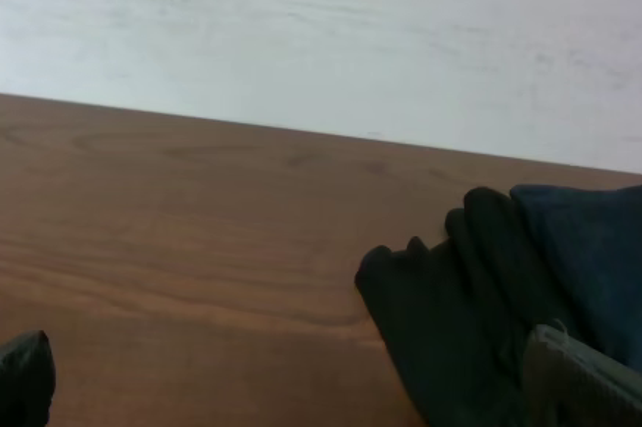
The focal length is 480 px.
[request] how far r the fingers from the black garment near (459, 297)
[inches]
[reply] Around 11.3 inches to the black garment near (459, 297).
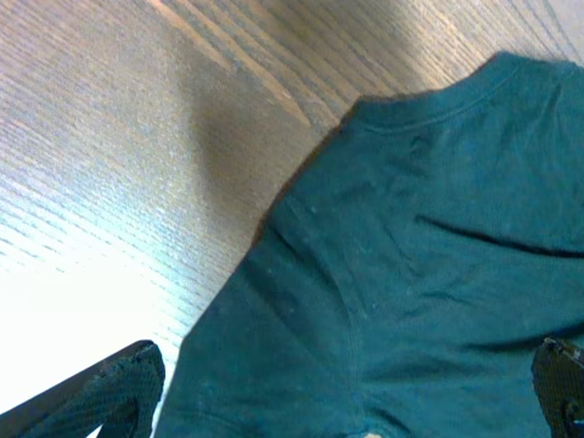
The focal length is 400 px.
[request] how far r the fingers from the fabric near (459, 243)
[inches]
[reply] Around 10.0 inches to the fabric near (459, 243).
